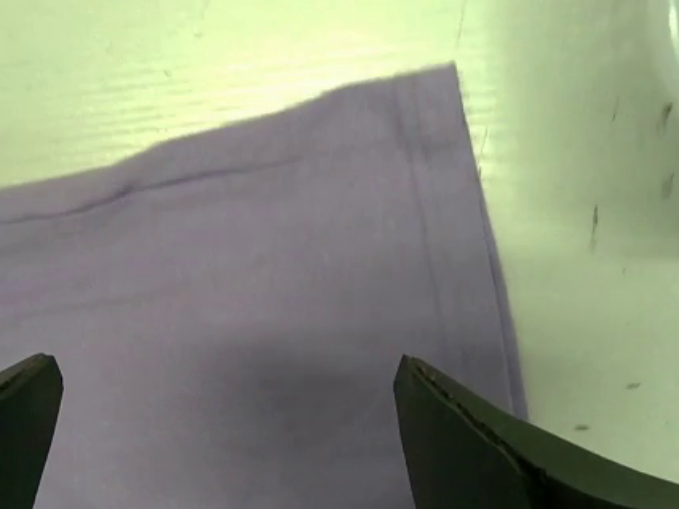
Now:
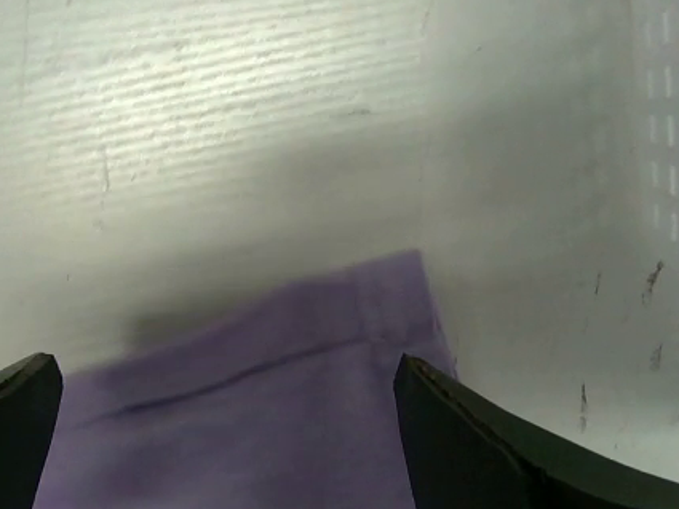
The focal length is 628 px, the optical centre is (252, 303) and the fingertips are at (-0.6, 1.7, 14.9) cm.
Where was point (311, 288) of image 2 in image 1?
[358, 94]
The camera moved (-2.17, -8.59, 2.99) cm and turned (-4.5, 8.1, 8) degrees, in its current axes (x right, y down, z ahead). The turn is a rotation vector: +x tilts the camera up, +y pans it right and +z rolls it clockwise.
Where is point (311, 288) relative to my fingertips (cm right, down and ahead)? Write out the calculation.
Same point in image 1: (358, 94)
Lens distortion: small
With the camera's turn undone = (358, 94) rotated by (4.5, -8.1, -8) degrees = (236, 33)
Parallax in y = 33 - 288 = -255 px
Pixels from centre = 33 - 303 = -270 px
Depth = (focal length * move down - pixels from centre * move ahead) / parallax = (628 * (-8.59) - (-270) * 2.99) / (-255) = (-5394.52 - (-807.3)) / (-255) = -4587.22 / (-255) = 18.0 cm
Right of the camera = (x - centre x) * depth / focal length = (311 - 252) * 18.0 / 628 = 1.7 cm
Down from the camera = (y - centre y) * depth / focal length = (288 - 303) * 18.0 / 628 = -0.4 cm
Offset = (right, down, depth) - fingertips = (1.7, -0.4, 18.0) - (-0.6, 1.7, 14.9) = (2.3, -2.1, 3.1) cm
Between the fingers? no
